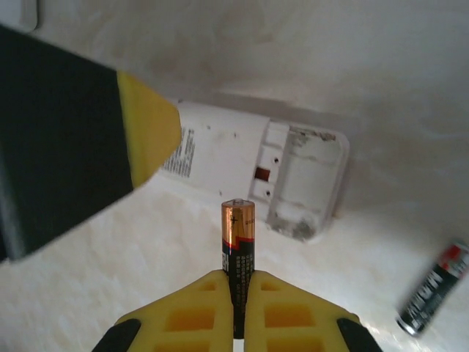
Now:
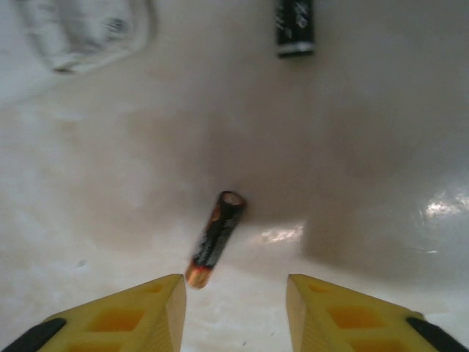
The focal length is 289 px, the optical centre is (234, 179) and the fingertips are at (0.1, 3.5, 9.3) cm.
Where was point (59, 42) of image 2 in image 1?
[263, 215]
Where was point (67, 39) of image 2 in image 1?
[267, 214]
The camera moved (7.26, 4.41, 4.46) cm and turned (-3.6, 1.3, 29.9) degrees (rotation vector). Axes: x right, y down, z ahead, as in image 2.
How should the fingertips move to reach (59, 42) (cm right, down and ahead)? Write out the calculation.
In image 1: (263, 215)
Lens distortion: small
With the camera's turn undone = (263, 215) rotated by (3.6, -1.3, -29.9) degrees = (266, 180)
Disparity in x = 266 - 59 = 207 px
Pixels from centre = 266 - 234 = 32 px
Depth = (focal length * move right - pixels from centre * move ahead) / disparity = (289 * 7.26 - 32 * 4.46) / 207 = (2098.14 - 142.72) / 207 = 1955.42 / 207 = 9.4 cm
Right of the camera = (x - centre x) * depth / focal length = (59 - 234) * 9.4 / 289 = -5.7 cm
Down from the camera = (y - centre y) * depth / focal length = (42 - 179) * 9.4 / 289 = -4.5 cm
Offset = (right, down, depth) - fingertips = (-5.7, -4.5, 9.4) - (0.1, 3.5, 9.3) = (-5.8, -8.0, 0.1) cm
Would closing now pinch that exact spot? no
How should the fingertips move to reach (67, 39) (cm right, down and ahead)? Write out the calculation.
In image 1: (267, 214)
Lens distortion: small
With the camera's turn undone = (267, 214) rotated by (3.6, -1.3, -29.9) degrees = (269, 177)
Disparity in x = 269 - 67 = 202 px
Pixels from centre = 269 - 234 = 35 px
Depth = (focal length * move right - pixels from centre * move ahead) / disparity = (289 * 7.26 - 35 * 4.46) / 202 = (2098.14 - 156.1) / 202 = 1942.04 / 202 = 9.6 cm
Right of the camera = (x - centre x) * depth / focal length = (67 - 234) * 9.6 / 289 = -5.5 cm
Down from the camera = (y - centre y) * depth / focal length = (39 - 179) * 9.6 / 289 = -4.7 cm
Offset = (right, down, depth) - fingertips = (-5.5, -4.7, 9.6) - (0.1, 3.5, 9.3) = (-5.6, -8.2, 0.3) cm
Would closing now pinch that exact spot? no
